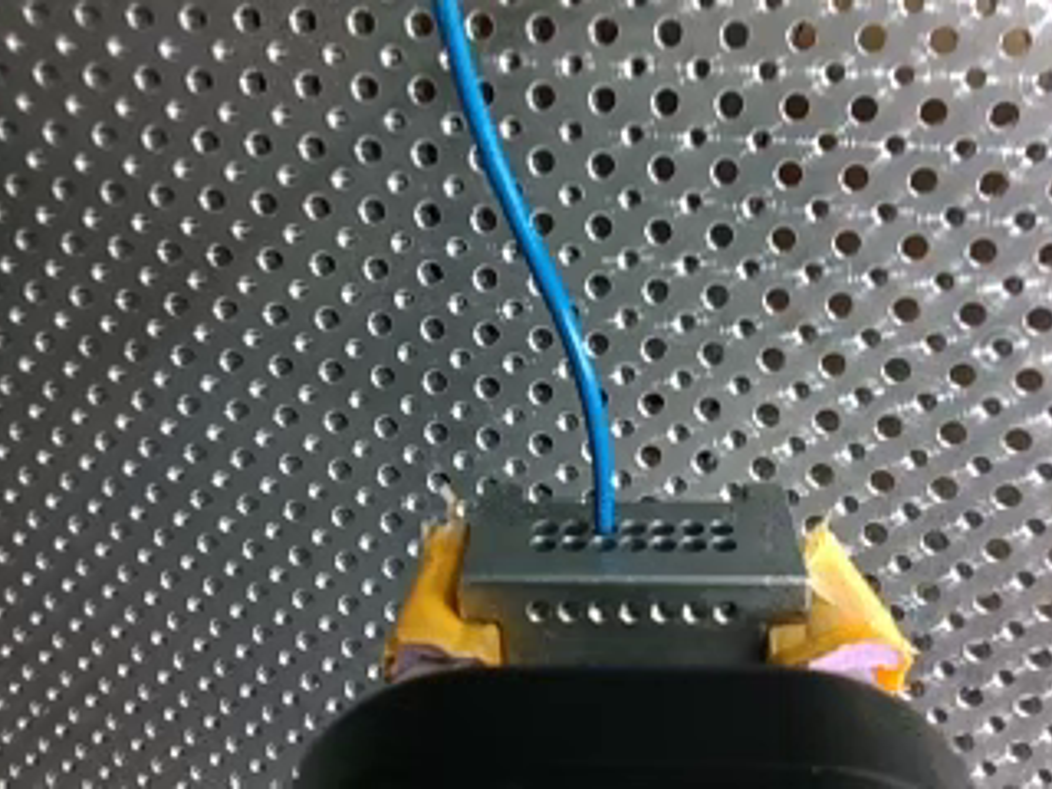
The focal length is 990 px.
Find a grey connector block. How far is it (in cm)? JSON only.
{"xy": [665, 593], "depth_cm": 12.6}
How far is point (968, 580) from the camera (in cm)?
34.3
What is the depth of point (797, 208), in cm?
31.1
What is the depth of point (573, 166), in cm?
32.1
